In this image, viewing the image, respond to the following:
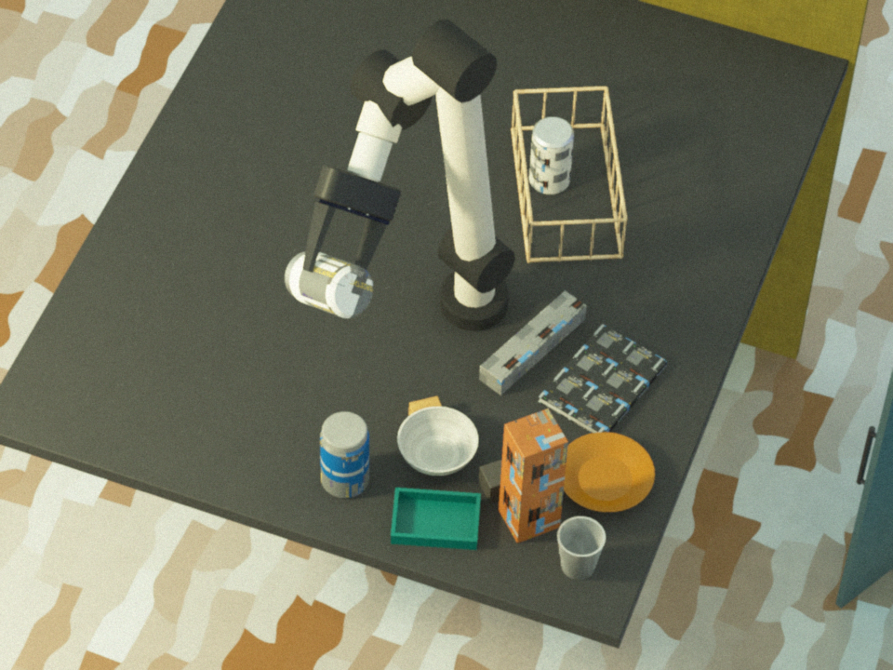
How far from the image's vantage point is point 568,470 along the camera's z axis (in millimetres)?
4390

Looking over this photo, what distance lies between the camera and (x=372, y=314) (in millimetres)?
4577

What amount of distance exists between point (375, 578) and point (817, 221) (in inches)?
40.36

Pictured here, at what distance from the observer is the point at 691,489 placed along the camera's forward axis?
5405 millimetres

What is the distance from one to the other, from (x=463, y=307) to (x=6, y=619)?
117.4cm

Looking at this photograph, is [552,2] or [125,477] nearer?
[125,477]

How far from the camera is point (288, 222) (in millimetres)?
4687

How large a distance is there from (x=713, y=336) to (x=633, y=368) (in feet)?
0.490

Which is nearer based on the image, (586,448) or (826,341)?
(586,448)

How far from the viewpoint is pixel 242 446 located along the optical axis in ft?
14.494

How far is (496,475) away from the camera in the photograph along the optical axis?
4.345 meters

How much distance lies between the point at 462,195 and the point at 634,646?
3.962 ft

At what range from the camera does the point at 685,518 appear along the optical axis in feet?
17.598

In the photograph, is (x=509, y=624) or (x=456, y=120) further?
(x=509, y=624)

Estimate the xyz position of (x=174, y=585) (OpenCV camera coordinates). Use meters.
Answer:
(-0.489, 0.450, 5.248)

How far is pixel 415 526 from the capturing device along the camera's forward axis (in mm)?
4333

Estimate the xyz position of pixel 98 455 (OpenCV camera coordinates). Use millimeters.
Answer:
(-525, 181, 4401)
